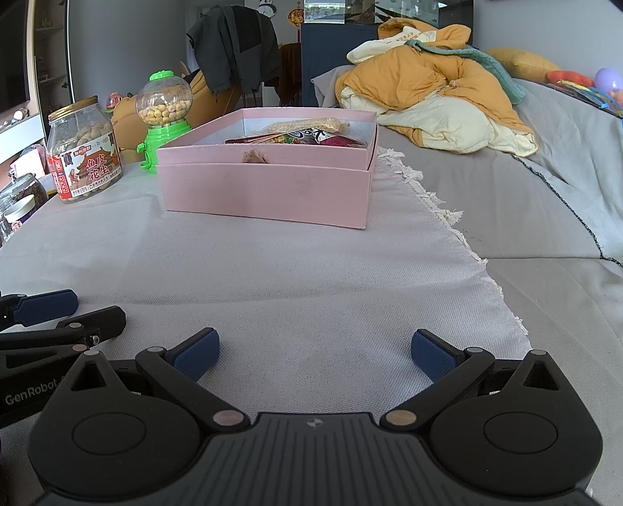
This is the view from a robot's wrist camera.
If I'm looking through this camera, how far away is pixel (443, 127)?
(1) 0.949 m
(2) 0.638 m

(2) 0.638 m

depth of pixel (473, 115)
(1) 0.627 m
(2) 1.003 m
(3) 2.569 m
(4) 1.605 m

(1) 0.627 m

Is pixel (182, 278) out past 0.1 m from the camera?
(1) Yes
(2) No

(1) Yes

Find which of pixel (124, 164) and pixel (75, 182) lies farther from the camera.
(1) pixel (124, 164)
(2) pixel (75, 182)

(1) pixel (124, 164)

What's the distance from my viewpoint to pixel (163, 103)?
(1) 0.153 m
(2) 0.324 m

(2) 0.324 m

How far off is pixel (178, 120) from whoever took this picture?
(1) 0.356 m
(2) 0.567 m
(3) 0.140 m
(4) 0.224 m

(1) 0.356 m

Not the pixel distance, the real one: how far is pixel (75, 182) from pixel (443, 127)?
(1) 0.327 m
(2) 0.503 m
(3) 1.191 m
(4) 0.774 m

(4) 0.774 m

